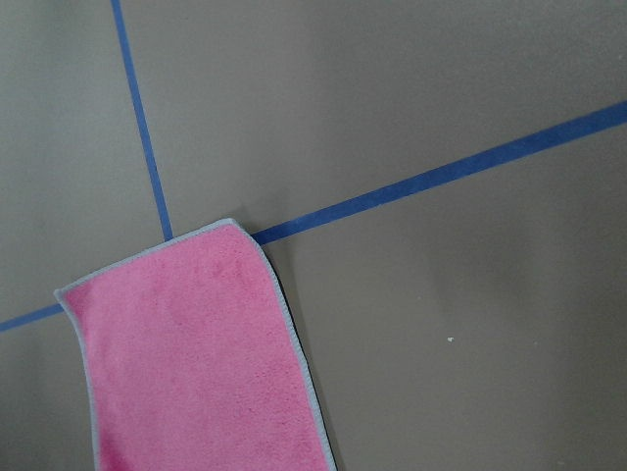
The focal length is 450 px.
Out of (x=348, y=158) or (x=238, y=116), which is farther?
(x=238, y=116)

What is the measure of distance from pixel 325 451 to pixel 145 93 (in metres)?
0.317

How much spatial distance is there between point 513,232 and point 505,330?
5.4 cm

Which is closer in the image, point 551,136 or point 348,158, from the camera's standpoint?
point 551,136

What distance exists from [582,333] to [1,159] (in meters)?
0.579

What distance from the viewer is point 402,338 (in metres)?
0.277

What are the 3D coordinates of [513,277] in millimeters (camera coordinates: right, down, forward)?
(108, 23, 244)

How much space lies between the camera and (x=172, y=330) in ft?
1.221

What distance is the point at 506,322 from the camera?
24.7 cm

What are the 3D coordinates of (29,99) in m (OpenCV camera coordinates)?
(-0.300, -0.142, 0.475)

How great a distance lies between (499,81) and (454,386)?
0.567 ft

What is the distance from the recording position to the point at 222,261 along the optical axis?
0.344 meters

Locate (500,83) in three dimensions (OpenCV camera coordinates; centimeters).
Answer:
(10.1, -8.1, 24.5)

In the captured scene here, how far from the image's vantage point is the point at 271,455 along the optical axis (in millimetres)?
323

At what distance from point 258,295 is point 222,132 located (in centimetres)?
12.6

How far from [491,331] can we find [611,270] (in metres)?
0.067

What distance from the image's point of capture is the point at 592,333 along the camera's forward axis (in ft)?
0.746

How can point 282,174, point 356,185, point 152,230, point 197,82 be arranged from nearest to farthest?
point 356,185
point 282,174
point 197,82
point 152,230

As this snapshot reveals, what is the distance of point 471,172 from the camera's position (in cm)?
25.4

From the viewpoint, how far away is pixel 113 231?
1.353 feet

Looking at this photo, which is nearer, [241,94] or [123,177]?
[241,94]

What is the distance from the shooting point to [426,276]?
0.268 metres

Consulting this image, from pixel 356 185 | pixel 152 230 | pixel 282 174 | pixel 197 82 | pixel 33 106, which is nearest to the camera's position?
pixel 356 185
